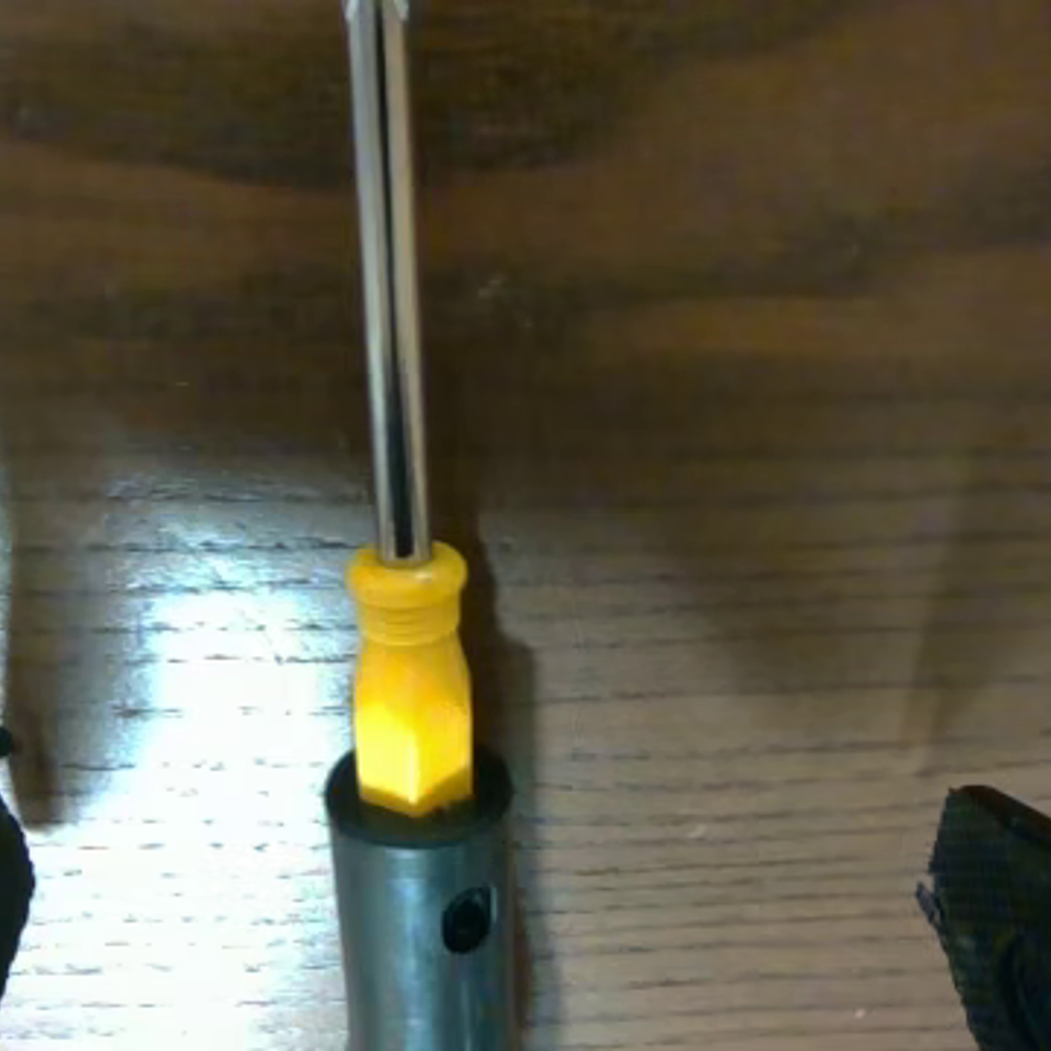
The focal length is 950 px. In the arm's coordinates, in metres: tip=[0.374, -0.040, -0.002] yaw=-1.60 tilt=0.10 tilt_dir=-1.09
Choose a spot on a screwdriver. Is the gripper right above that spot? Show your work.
Screwdriver: at (416, 792)
Where the gripper would land: (468, 868)
Offset right in the picture ≈ -0.005 m
Offset up in the picture ≈ 0.013 m
Picture right, in the arm's axes = (cos(yaw), sin(yaw)) = (cos(-1.60), sin(-1.60)) = (-0.029, -1.000)
Picture up, in the arm's axes = (-sin(yaw), cos(yaw)) = (1.000, -0.029)
Move = offset right × picture right + offset up × picture up = -0.005 × (-0.029, -1.000) + 0.013 × (1.000, -0.029) = (0.013, 0.005) m
New position = tip + move = (0.374, -0.040) + (0.013, 0.005) = (0.387, -0.035) m
Distance to move = √(0.013² + 0.005²) = 0.014 m
Lined up (within 0.02 m)? 0.014 < 0.02, so yes
